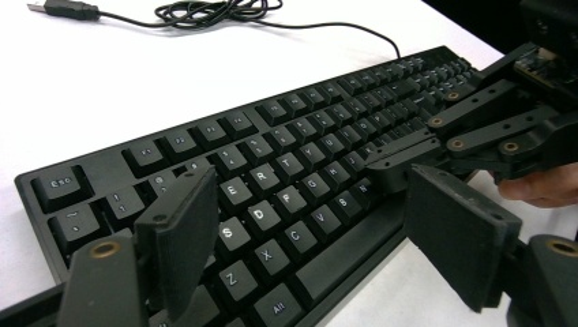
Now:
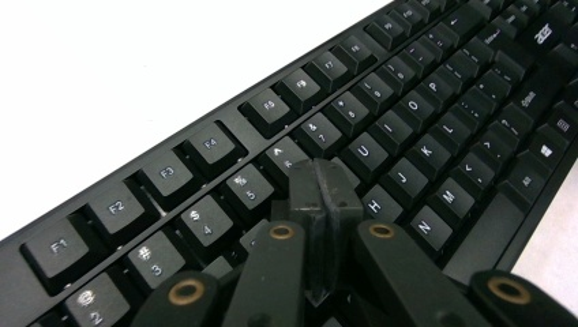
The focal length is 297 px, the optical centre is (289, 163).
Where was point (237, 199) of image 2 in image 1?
[249, 151]
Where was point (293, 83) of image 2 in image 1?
[290, 100]
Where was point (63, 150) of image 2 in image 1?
[137, 117]
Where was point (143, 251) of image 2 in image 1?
[193, 165]
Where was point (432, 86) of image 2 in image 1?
[377, 118]
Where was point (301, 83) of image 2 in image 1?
[295, 101]
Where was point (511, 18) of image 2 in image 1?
[433, 92]
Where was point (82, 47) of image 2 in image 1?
[154, 64]
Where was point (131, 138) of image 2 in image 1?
[180, 118]
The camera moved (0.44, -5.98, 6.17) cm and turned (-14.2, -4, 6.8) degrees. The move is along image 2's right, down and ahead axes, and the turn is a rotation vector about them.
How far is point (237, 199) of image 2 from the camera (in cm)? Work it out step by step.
In image 1: (249, 151)
Lens distortion: small
Without the rotation = (249, 151) rotated by (14.2, 4, -6.8) degrees = (263, 79)
Shift in y = 79 - 199 = -120 px
Pixels from centre = 79 - 163 = -84 px
Depth = (focal length × move down - pixels from centre × move ahead) / shift = (297 × (-5.98) - (-84) × 6.17) / (-120) = (-1776.06 - (-518.28)) / (-120) = -1257.78 / (-120) = 10.5 cm
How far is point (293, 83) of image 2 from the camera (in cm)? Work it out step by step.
In image 1: (290, 100)
Lens distortion: small
Without the rotation = (290, 100) rotated by (14.2, 4, -6.8) degrees = (299, 16)
Shift in y = 16 - 83 = -67 px
Pixels from centre = 16 - 163 = -147 px
Depth = (focal length × move down - pixels from centre × move ahead) / shift = (297 × (-5.98) - (-147) × 6.17) / (-67) = (-1776.06 - (-906.99)) / (-67) = -869.07 / (-67) = 13.0 cm
